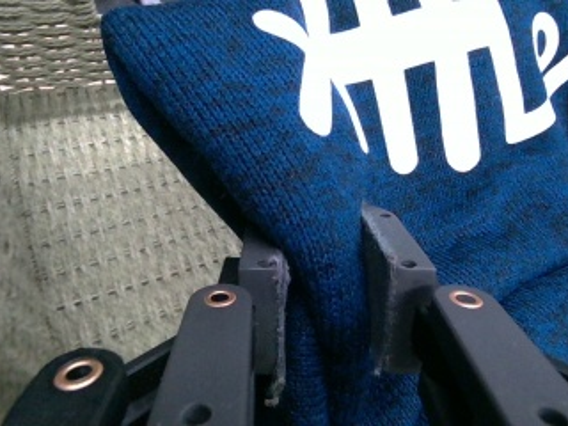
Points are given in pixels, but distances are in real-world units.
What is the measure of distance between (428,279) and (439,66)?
0.256 feet

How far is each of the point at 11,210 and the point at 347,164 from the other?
23.6 cm

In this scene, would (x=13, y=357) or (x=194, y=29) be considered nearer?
(x=194, y=29)

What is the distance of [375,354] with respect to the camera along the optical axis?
0.276 feet

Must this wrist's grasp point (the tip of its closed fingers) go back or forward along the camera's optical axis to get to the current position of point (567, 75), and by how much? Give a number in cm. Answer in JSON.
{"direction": "forward", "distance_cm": 4.0}

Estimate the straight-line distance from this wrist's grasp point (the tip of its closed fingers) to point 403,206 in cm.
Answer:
2.7

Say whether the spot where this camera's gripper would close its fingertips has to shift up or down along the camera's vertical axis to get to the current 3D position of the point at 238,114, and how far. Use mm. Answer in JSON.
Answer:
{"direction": "up", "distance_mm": 28}

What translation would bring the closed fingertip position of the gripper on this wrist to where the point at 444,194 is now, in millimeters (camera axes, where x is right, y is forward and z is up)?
(40, 5, 13)

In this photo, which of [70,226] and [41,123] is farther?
[41,123]

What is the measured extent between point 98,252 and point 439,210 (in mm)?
236

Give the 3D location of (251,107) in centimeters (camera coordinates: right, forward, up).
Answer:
(-0.7, 8.3, 2.3)

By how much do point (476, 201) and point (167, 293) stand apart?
0.697ft

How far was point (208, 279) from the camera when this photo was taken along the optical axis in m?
0.282

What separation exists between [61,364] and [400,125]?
0.100m

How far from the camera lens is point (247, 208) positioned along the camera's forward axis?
85 mm

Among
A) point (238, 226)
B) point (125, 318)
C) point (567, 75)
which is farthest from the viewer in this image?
point (125, 318)

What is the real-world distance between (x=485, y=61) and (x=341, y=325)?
0.103 metres

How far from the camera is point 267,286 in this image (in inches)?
2.98

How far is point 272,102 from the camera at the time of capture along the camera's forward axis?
0.085 meters

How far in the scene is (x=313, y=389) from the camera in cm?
8.4

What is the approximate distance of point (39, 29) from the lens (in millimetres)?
286

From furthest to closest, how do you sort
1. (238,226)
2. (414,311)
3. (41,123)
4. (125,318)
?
(41,123)
(125,318)
(238,226)
(414,311)

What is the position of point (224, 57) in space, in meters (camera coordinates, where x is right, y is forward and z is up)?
(-0.013, 0.084, 0.034)

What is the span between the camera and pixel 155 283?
271 mm

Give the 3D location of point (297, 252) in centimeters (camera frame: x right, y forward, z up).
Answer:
(0.3, 8.3, -0.9)

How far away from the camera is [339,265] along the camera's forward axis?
0.085 m
